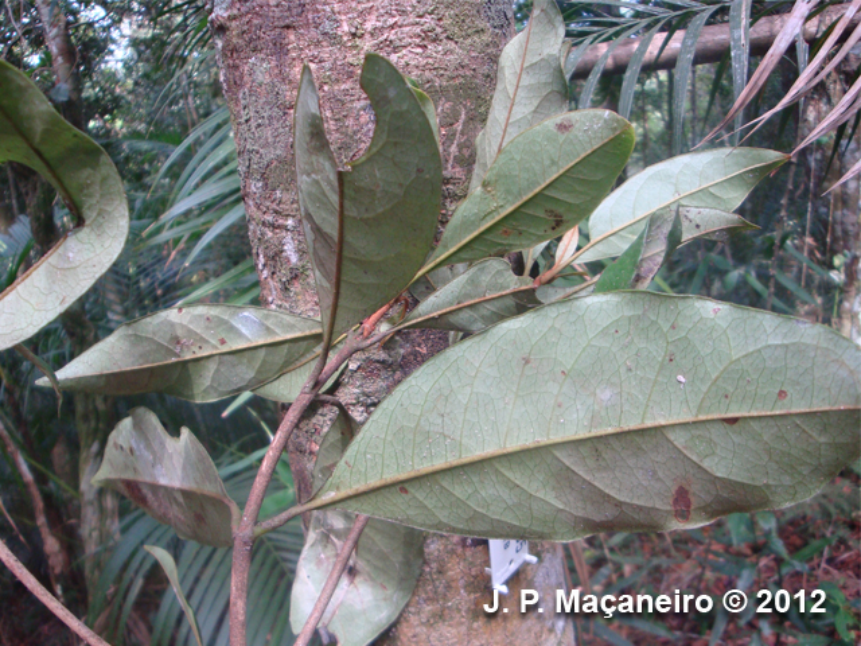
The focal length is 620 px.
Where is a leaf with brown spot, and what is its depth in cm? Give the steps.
Pixel: (193, 351)
Edges: (36, 384), (322, 335)
Apparent size = √((322 − 36)² + (384 − 335)²) = 290 px
Actual size ≈ 13.0 cm
Depth = focal length × actual size / apparent size = 620 × 13.0 / 290 = 27.8 cm
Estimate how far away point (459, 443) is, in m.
0.23
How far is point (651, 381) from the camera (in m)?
0.21
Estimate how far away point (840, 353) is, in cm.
19.7
